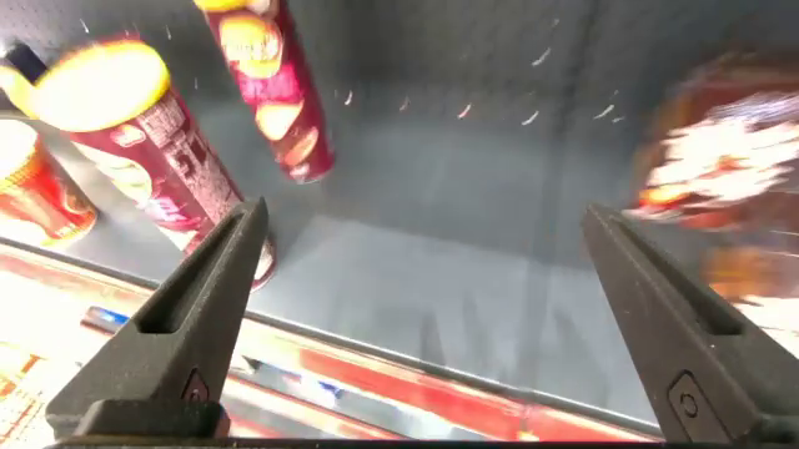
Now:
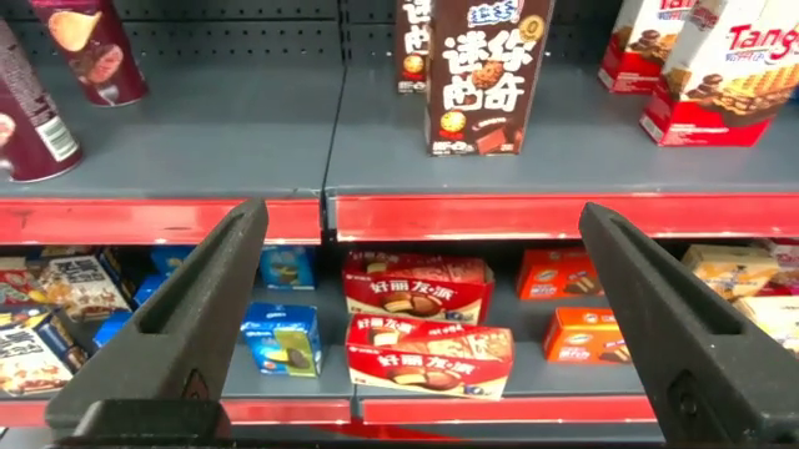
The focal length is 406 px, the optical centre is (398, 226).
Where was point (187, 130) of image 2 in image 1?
[374, 236]
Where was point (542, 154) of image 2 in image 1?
out of view
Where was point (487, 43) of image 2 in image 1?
out of view
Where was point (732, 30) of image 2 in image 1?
out of view
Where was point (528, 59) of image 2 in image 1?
out of view
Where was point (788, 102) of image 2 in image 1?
out of view
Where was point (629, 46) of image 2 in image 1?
out of view
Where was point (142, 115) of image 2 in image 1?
[331, 200]
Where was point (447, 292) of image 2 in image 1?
hidden
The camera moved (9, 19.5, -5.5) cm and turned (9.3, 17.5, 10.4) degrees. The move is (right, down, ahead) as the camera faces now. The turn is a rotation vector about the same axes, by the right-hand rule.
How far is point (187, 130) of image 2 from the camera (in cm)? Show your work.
Match in image 1: (374, 236)
Lens distortion: small
Corrected for the turn = (374, 236) rotated by (-9.3, -17.5, -10.4) degrees = (251, 323)
Disparity in y = 323 − 130 = 193 px
Pixels from centre = 323 − 226 = 97 px
Depth = (focal length × move down − pixels from centre × move ahead) ÷ disparity = (406 × 19.5 − 97 × (-5.5)) ÷ 193 = (7917 − (-533.5)) ÷ 193 = 8450.5 ÷ 193 = 43.8 cm
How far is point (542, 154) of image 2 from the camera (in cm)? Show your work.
Match in image 1: out of view, so can't triangulate
Depth ≈ 40.0 cm
